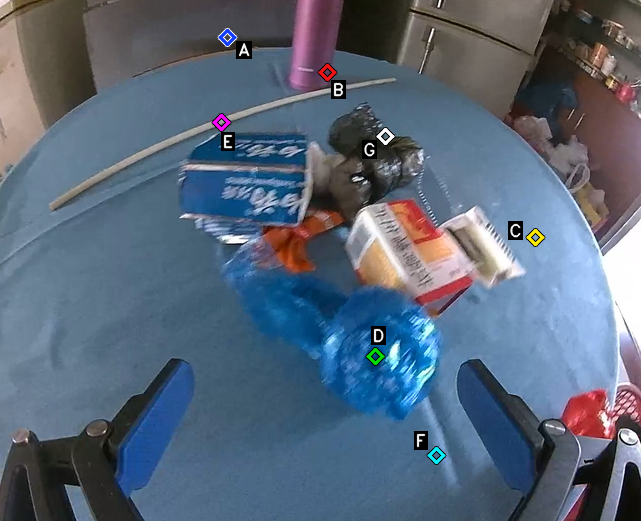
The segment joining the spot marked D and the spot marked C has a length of 288 mm.
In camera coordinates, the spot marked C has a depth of 302 mm.
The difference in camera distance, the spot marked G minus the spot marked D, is 228 mm.
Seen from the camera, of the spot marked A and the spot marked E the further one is the spot marked A.
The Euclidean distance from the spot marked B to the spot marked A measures 350 mm.
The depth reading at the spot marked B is 408 mm.
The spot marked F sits 165 mm from the camera.
